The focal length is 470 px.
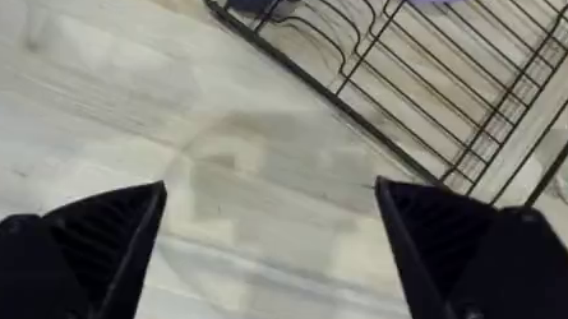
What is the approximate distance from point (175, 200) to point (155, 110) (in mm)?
98

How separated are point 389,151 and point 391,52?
0.360ft

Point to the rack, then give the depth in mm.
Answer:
(451, 70), 539 mm

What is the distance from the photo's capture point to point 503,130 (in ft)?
1.817

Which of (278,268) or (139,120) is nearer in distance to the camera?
(139,120)

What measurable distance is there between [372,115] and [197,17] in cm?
21.8

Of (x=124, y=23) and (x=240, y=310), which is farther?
(x=240, y=310)

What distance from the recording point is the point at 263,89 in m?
0.502

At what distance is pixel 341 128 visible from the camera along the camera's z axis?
520mm

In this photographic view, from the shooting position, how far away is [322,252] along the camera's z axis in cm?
52.6

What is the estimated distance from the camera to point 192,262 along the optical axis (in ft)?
1.641

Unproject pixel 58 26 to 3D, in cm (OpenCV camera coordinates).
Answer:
(-22.9, -13.5, 46.1)

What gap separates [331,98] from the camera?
478 millimetres

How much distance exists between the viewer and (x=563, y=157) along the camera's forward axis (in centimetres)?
46.8

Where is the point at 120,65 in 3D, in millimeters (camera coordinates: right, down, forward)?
(-169, -97, 474)

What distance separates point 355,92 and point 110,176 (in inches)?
10.94

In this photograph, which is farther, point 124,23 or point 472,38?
point 472,38

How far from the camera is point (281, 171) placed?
1.678 feet
